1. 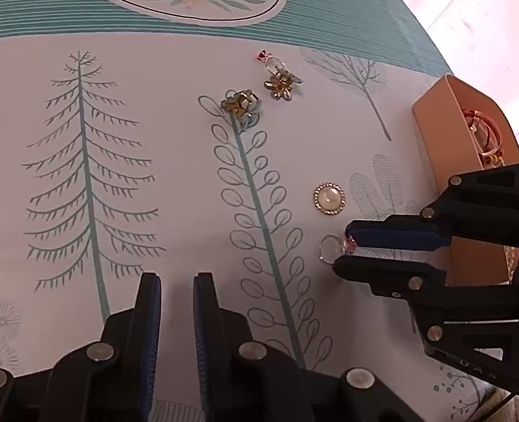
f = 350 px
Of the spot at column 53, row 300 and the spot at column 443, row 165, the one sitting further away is the spot at column 443, row 165.
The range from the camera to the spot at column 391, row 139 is 26.6 centimeters.
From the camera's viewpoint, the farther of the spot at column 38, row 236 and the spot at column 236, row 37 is the spot at column 236, row 37.
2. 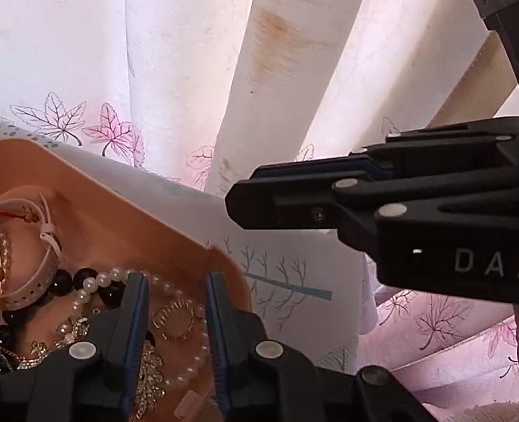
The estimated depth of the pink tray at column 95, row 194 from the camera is 17.1 centimeters.
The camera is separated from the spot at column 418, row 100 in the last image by 19.0 centimeters.
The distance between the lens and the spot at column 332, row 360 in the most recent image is 19.5 centimeters.
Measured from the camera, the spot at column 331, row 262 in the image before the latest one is 19.9 centimeters away.
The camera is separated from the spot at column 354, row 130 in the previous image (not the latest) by 24.8 centimeters.
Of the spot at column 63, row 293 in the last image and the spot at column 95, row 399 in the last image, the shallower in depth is the spot at column 95, row 399 in the last image.
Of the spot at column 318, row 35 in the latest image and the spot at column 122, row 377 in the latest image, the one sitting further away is the spot at column 318, row 35 in the latest image.
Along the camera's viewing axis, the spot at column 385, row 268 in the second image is 8.0 centimeters out.
